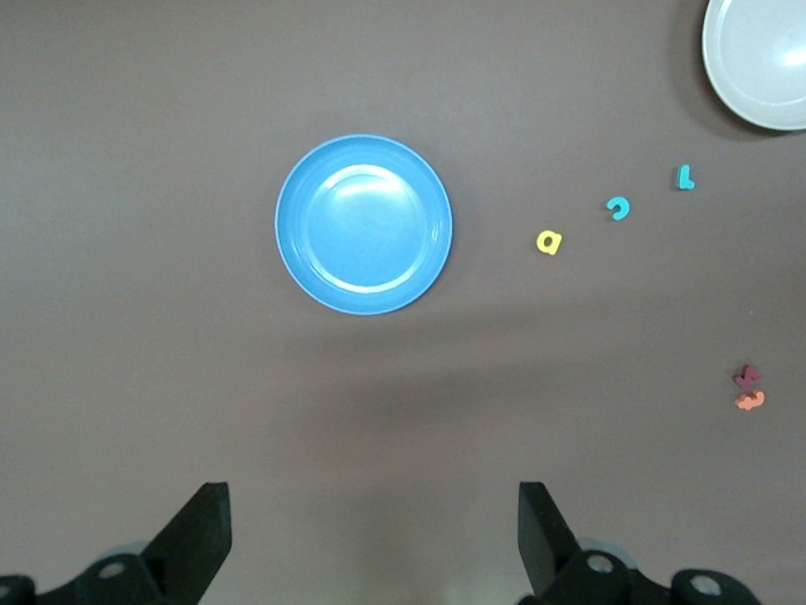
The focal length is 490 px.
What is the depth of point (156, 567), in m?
0.112
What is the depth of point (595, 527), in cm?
63.1
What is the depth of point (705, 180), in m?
0.540
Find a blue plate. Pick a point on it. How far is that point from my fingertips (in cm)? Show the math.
Where the fingertips would meet: at (376, 492), depth ≈ 16.4 cm
Blue plate: at (362, 219), depth ≈ 55.6 cm
Ahead = object depth − fingertip depth = 55.6 − 16.4 = 39.2 cm
Right of the fingertips ≈ -4.1 cm
Down from the fingertips ≈ -16.2 cm
Distance = √(ahead² + right² + down²) = √(39.2² + (-4.1)² + (-16.2)²) = 42.6 cm
